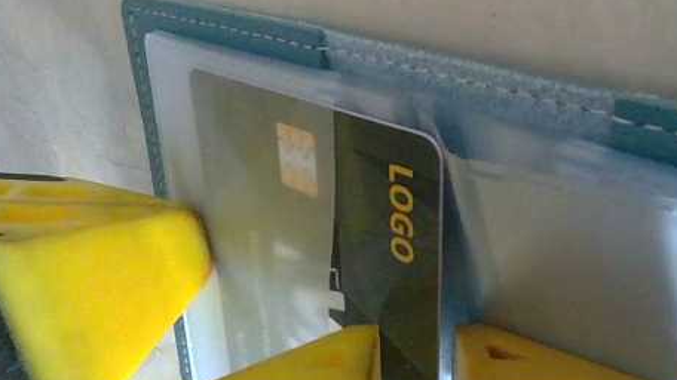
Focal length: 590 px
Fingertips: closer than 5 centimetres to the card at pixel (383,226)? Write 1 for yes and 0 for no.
1
